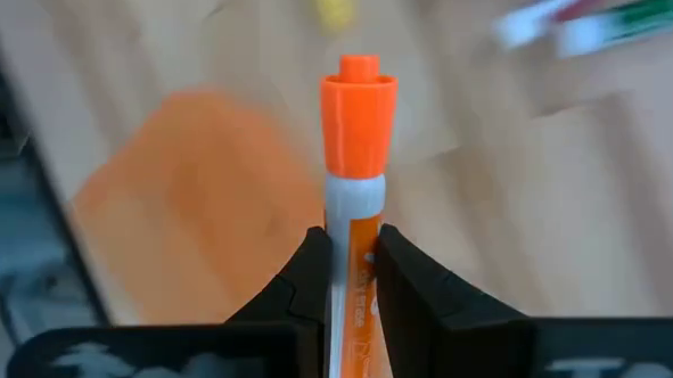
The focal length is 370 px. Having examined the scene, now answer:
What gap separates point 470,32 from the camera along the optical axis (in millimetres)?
215

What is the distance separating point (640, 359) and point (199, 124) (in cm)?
27.4

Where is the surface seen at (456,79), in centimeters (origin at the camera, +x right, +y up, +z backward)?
(7.1, 6.5, -22.2)

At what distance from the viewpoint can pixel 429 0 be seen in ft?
0.714

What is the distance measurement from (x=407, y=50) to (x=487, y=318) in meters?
0.197

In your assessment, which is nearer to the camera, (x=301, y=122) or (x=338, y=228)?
(x=338, y=228)

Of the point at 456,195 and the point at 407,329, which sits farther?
the point at 456,195

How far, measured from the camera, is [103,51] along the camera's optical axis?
11.06 inches

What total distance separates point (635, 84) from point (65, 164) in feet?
1.343

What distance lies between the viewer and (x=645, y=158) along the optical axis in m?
0.203

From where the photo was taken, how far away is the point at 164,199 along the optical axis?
289 mm

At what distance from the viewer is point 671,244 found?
207mm

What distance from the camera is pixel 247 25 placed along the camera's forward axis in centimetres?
24.7

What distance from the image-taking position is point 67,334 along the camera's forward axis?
0.108 feet

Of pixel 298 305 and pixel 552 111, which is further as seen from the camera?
pixel 552 111

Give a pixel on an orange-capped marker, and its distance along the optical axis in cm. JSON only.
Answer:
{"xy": [359, 131], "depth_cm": 8.2}

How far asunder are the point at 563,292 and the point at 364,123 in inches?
8.16

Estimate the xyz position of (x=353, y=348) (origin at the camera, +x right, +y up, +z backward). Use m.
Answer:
(0.005, -0.045, -0.105)
